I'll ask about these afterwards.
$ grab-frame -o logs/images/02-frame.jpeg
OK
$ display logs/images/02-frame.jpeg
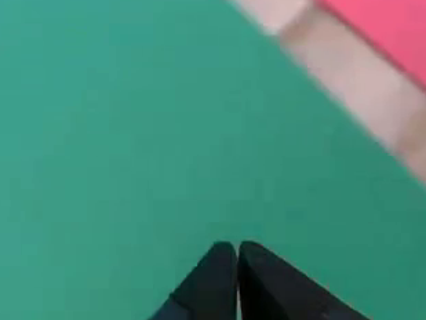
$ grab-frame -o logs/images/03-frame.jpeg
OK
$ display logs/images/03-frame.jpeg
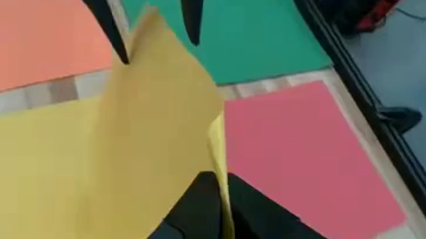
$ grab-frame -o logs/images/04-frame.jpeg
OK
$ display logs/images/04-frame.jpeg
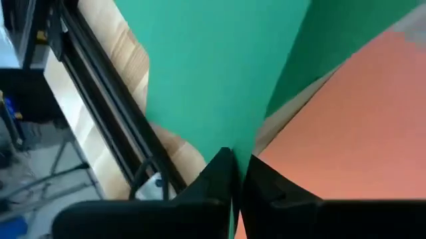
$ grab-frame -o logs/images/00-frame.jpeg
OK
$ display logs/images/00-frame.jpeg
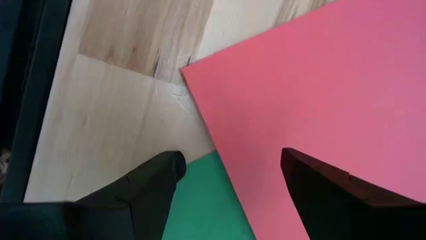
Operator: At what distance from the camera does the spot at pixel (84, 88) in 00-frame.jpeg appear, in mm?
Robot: 86 mm.
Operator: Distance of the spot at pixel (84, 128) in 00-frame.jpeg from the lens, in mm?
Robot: 89 mm.
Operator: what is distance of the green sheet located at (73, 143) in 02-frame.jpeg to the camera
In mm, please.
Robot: 196 mm.
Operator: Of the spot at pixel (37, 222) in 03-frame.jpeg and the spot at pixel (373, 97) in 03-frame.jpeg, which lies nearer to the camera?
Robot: The spot at pixel (37, 222) in 03-frame.jpeg.
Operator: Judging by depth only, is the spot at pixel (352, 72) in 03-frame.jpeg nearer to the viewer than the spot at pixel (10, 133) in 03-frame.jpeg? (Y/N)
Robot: N.
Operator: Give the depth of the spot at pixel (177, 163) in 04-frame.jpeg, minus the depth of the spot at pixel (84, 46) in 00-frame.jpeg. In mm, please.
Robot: 172 mm.
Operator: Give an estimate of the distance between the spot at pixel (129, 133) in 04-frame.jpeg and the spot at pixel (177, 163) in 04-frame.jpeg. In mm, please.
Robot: 80 mm.
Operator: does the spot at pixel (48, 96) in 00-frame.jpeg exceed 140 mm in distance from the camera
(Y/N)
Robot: N.
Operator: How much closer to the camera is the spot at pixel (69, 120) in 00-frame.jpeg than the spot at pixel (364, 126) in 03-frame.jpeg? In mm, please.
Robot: 508 mm.
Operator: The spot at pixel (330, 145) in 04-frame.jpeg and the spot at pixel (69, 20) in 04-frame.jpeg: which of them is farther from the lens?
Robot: The spot at pixel (69, 20) in 04-frame.jpeg.
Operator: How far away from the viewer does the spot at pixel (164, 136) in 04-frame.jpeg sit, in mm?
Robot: 265 mm.
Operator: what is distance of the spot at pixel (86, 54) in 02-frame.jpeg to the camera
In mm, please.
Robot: 204 mm.
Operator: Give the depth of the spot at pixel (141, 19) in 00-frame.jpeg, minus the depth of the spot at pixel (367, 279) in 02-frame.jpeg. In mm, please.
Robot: -83 mm.
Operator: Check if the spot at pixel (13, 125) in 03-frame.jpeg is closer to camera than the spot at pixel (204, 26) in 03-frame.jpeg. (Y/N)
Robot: Y.
